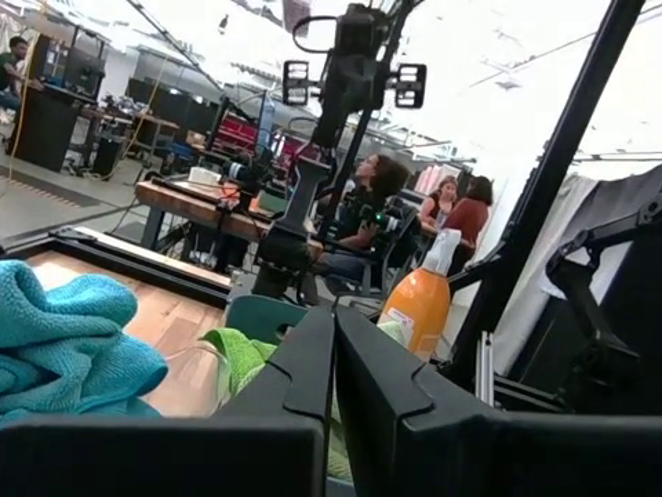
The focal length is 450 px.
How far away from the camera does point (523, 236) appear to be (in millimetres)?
762

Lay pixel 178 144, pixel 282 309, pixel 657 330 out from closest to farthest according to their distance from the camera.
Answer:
pixel 282 309, pixel 657 330, pixel 178 144

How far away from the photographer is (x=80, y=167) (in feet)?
17.02

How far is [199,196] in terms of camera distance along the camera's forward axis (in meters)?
1.86

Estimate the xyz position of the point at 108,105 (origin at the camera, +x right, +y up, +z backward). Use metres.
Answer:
(-2.688, 1.721, -5.165)

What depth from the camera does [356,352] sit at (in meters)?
0.08

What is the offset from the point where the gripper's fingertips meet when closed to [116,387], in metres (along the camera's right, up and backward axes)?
(-0.143, -0.072, -0.172)

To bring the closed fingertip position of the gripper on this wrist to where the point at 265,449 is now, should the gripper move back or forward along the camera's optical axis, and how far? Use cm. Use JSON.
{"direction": "back", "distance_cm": 7.6}

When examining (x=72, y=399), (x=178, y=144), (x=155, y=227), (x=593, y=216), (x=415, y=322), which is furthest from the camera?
(x=178, y=144)

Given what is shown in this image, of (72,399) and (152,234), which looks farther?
(152,234)

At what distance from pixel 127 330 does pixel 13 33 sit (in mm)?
5705

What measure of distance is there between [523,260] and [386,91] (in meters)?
0.37

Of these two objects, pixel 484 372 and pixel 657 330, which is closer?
pixel 484 372

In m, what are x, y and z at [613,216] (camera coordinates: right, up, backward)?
(1.829, 0.210, -3.044)

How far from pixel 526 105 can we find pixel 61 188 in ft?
16.64

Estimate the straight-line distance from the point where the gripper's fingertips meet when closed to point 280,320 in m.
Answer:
0.37

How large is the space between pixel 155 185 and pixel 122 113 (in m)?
4.14

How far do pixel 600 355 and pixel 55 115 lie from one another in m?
5.63

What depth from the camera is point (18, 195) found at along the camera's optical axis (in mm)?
3700

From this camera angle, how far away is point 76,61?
4.91 m

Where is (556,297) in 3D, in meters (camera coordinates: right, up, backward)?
(1.657, -0.364, -3.423)

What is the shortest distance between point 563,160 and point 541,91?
4.89 m

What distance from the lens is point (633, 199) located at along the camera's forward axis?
2.84 meters

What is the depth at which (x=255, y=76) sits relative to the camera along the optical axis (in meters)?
5.36

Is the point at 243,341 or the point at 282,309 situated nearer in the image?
the point at 243,341

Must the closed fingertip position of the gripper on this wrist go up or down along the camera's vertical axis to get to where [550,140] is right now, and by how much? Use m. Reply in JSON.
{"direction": "up", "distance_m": 0.197}

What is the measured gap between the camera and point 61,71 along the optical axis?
4844 millimetres
